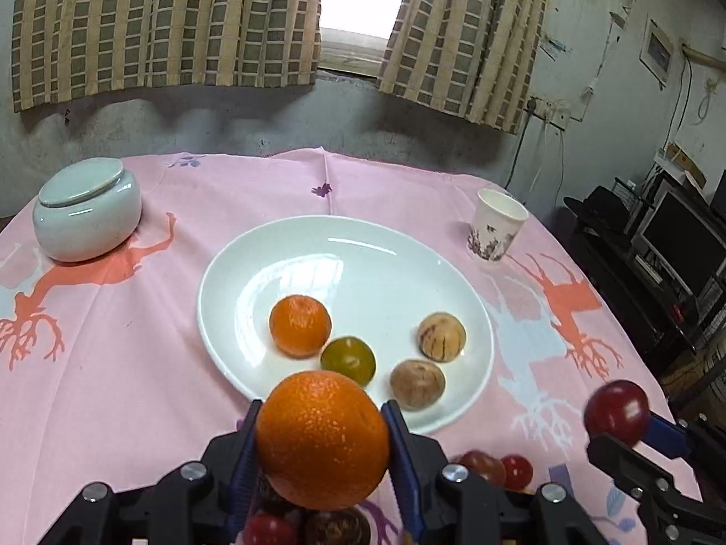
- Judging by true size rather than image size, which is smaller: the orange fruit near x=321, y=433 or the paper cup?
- The orange fruit.
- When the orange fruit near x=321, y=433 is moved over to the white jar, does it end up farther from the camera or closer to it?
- Farther.
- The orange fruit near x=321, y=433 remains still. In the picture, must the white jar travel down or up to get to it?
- Down.
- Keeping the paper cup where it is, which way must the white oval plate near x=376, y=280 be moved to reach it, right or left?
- Right.
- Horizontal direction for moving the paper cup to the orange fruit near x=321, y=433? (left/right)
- Left.
